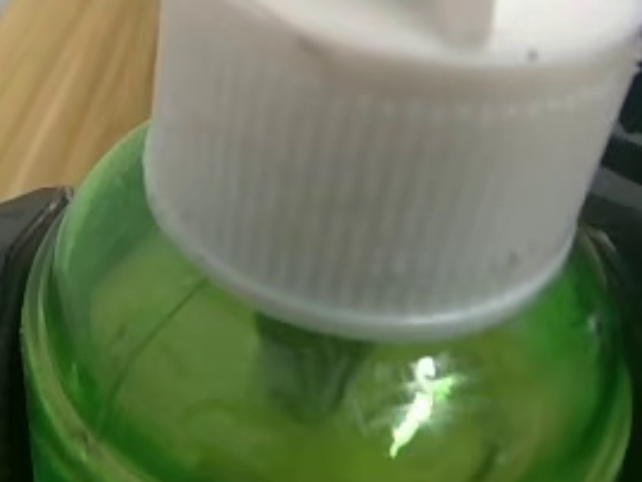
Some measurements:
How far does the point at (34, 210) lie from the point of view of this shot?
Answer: Looks like 76 millimetres.
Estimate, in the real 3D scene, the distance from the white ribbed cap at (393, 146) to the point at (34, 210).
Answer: Somewhere around 36 millimetres.
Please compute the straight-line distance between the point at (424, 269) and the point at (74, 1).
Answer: About 503 millimetres, straight-line.
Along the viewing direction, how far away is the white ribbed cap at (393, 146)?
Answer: Approximately 53 millimetres.
